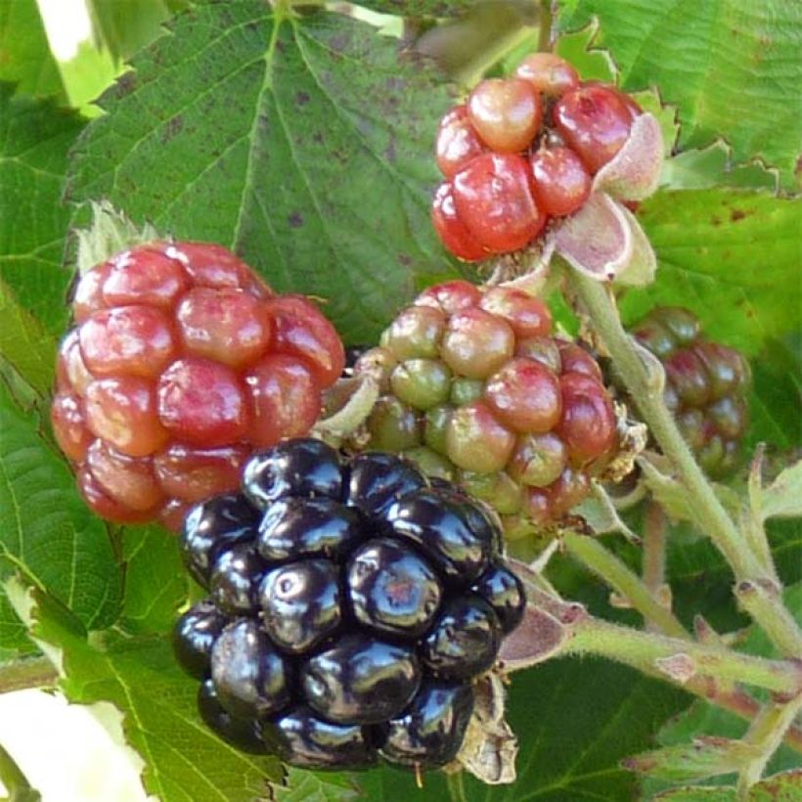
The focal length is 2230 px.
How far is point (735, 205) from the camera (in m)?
0.18
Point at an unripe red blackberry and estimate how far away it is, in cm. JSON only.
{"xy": [183, 377], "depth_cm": 13.8}
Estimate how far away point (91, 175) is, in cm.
16.7
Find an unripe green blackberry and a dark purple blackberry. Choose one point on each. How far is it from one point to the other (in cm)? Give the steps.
Unripe green blackberry: pixel (492, 400), depth ≈ 14.1 cm
Dark purple blackberry: pixel (344, 609), depth ≈ 12.8 cm
Offset in the image plane ≈ 1.5 cm
Depth offset = 14.1 − 12.8 = 1.3 cm
Straight-line distance = √(offset in the image plane² + depth offset²) = √(1.5² + 1.3²) = 2.0 cm
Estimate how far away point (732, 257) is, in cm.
18.7
